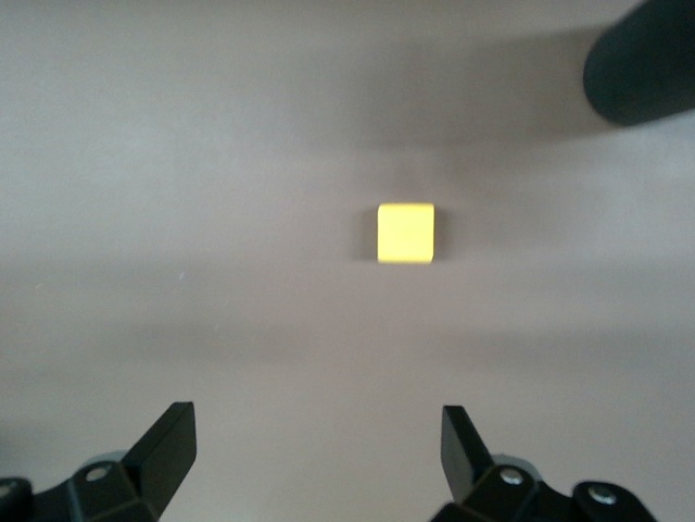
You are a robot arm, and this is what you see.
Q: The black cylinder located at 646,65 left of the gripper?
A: no
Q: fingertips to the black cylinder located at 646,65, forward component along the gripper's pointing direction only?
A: 0.131 m
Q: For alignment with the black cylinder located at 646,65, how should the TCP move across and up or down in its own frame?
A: 0.208 m to the right, then 0.176 m up
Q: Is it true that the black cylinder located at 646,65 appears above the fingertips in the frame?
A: yes
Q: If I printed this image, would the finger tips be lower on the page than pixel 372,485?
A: no
